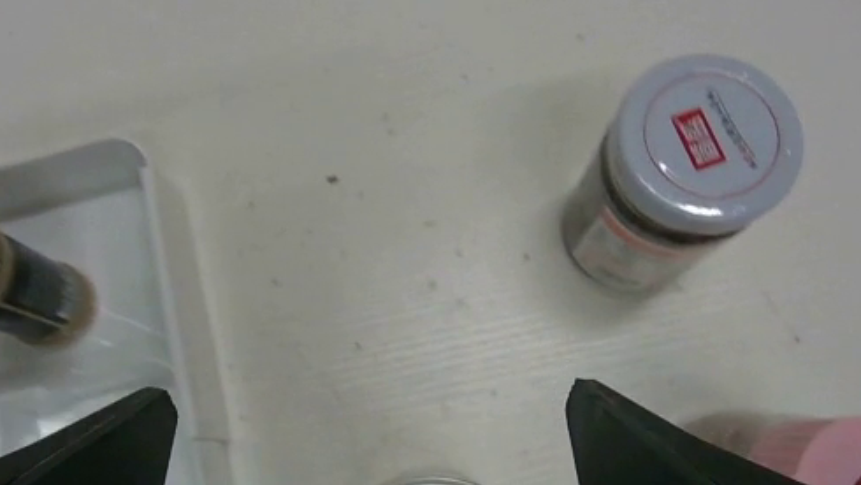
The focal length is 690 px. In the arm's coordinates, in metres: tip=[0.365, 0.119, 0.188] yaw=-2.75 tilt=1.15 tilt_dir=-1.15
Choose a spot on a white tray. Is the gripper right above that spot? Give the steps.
White tray: pixel (97, 209)
Where the gripper would land: (413, 456)
Error right in the picture ≈ -0.149 m
Error up in the picture ≈ 0.118 m
Picture right, in the arm's axes = (cos(yaw), sin(yaw)) = (cos(-2.75), sin(-2.75)) = (-0.924, -0.382)
Picture up, in the arm's axes = (-sin(yaw), cos(yaw)) = (0.382, -0.924)
Move = error right × picture right + error up × picture up = -0.149 × (-0.924, -0.382) + 0.118 × (0.382, -0.924) = (0.183, -0.052) m
Goal = tip + move = (0.365, 0.119) + (0.183, -0.052) = (0.548, 0.067) m
Length of the move = √(0.183² + (-0.052)²) = 0.190 m
Lined up (within 0.02 m)? 0.190 ≥ 0.02, so no
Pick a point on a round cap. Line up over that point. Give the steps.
Round cap: pixel (707, 130)
Where the gripper would land: (413, 456)
Error right in the picture ≈ 0.106 m
Error up in the picture ≈ 0.096 m
Picture right, in the arm's axes = (cos(yaw), sin(yaw)) = (cos(-2.75), sin(-2.75)) = (-0.924, -0.382)
Picture up, in the arm's axes = (-sin(yaw), cos(yaw)) = (0.382, -0.924)
Move = error right × picture right + error up × picture up = 0.106 × (-0.924, -0.382) + 0.096 × (0.382, -0.924) = (-0.061, -0.129) m
Goal = tip + move = (0.365, 0.119) + (-0.061, -0.129) = (0.304, -0.010) m
Length of the move = √((-0.061)² + (-0.129)²) = 0.143 m
Lined up before the move (within 0.02 m)? 0.143 ≥ 0.02, so no
